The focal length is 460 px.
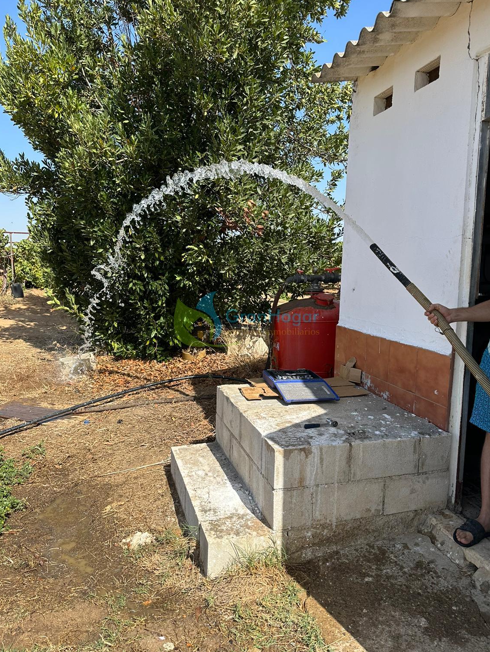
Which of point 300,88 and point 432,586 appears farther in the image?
point 300,88

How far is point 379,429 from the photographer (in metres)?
2.82

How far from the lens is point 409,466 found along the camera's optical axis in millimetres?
2711

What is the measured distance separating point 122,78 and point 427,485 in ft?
21.0

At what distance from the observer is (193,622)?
2193 millimetres

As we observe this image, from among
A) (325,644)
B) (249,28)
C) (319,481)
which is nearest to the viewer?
(325,644)

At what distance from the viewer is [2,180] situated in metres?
6.86

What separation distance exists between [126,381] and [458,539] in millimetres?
4785

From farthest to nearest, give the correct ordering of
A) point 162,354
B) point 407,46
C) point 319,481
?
point 162,354, point 407,46, point 319,481

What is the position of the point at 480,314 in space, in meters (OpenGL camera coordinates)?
(1.29, 0.06, -2.49)

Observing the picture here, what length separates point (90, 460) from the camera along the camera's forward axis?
4.08m

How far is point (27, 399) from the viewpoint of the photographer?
224 inches

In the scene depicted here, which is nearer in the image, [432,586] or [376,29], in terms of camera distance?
[432,586]

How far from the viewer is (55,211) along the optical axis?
6.91 meters

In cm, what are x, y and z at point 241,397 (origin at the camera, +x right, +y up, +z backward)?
(-3, -54, -343)

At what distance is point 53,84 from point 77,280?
2814mm

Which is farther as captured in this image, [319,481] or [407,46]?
[407,46]

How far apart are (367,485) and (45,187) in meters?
6.79

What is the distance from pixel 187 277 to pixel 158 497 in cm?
387

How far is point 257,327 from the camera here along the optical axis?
24.0 feet

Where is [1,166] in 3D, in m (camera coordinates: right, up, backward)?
(-3.70, 2.42, -6.89)

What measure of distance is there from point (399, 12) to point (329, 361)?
308 centimetres

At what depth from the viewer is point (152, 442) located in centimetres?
441
